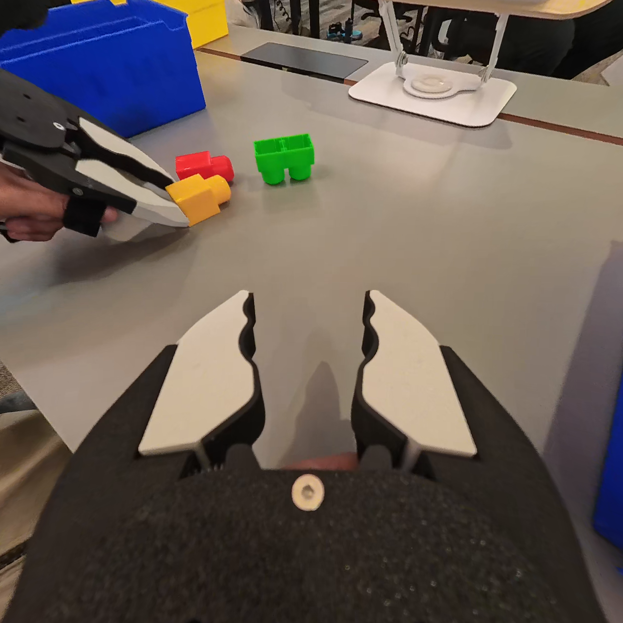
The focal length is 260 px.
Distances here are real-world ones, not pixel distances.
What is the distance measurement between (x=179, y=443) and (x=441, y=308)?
20.9 cm

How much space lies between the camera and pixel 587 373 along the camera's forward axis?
0.181 meters

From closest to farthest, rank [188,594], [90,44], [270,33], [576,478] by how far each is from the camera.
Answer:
[188,594] → [576,478] → [90,44] → [270,33]

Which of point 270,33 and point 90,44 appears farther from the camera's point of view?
point 270,33

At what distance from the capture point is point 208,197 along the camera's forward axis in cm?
27.1

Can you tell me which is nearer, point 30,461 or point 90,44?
point 30,461

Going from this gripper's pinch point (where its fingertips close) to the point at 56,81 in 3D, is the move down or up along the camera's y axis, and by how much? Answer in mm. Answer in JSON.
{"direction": "up", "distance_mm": 257}

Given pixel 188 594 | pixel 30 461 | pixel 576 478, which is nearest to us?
pixel 188 594

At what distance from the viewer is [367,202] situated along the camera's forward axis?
0.944ft

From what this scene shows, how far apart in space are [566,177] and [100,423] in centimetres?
44.6

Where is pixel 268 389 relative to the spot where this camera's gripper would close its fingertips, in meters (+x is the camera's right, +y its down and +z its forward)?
(-0.030, 0.065, 0.043)

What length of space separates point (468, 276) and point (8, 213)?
0.362m

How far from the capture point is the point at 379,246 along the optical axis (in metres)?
0.254

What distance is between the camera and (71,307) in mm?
232

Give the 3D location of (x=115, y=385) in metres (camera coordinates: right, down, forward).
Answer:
(-0.145, 0.055, 0.193)

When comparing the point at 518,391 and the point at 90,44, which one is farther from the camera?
the point at 90,44

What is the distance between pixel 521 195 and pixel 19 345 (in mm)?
495

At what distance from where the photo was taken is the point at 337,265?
244mm

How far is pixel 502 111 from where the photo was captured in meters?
0.378

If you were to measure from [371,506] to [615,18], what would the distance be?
1895 millimetres

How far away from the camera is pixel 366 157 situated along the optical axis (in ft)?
1.095

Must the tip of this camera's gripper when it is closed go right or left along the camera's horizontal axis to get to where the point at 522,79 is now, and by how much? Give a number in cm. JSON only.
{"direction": "right", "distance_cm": 34.6}

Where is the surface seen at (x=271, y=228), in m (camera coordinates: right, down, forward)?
(-0.042, -0.087, 0.274)

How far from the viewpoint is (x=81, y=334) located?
0.713 feet

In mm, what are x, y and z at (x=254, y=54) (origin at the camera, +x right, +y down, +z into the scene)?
(-120, -537, 547)

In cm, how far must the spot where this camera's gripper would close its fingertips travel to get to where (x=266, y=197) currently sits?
20.6

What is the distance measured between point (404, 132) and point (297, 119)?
160 mm
